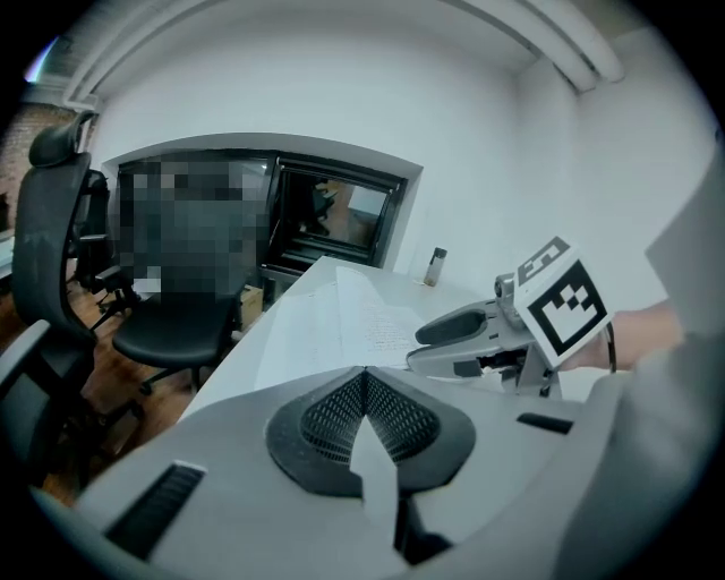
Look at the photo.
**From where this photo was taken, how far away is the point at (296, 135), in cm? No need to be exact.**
Approx. 68 cm

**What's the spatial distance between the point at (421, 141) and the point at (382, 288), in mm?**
Approx. 831 mm

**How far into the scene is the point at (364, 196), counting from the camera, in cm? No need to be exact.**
Approx. 124 cm

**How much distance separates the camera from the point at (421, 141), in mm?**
Approx. 726 mm

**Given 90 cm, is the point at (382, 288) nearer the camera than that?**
Yep

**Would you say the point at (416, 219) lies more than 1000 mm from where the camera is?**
Nope

